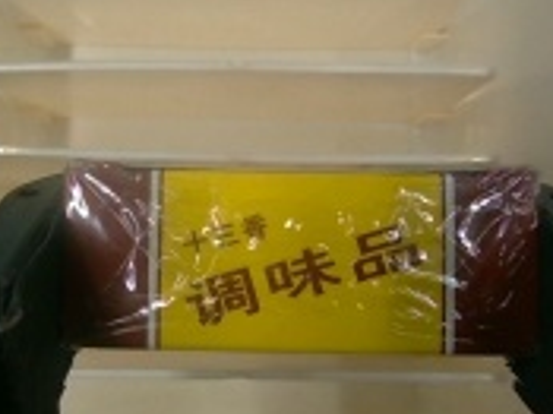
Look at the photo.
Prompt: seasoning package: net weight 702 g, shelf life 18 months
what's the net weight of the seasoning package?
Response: 702 g

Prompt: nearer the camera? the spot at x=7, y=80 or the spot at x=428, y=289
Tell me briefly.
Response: That's the spot at x=428, y=289.

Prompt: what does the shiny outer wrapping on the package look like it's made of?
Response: it looks like clear plastic film.

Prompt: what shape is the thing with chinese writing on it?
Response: a rectangular box

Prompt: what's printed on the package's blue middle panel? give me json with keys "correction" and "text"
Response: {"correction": "the middle panel is yellow, not blue", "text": "十三香 调味品"}

